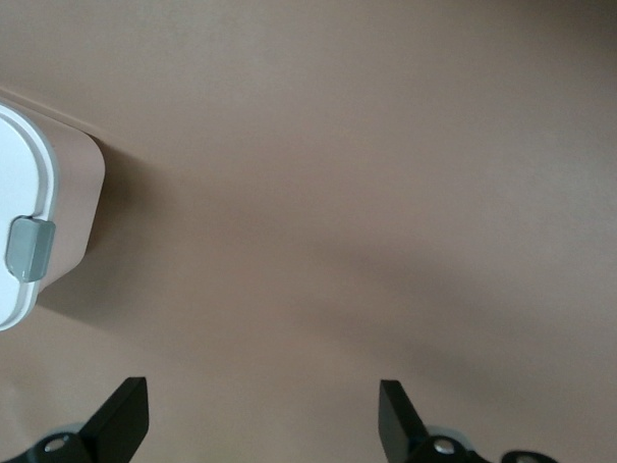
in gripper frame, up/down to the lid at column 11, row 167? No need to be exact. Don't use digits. Up: eleven centimetres
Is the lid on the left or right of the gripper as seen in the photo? Left
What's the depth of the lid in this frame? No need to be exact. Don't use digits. Thirty-five centimetres
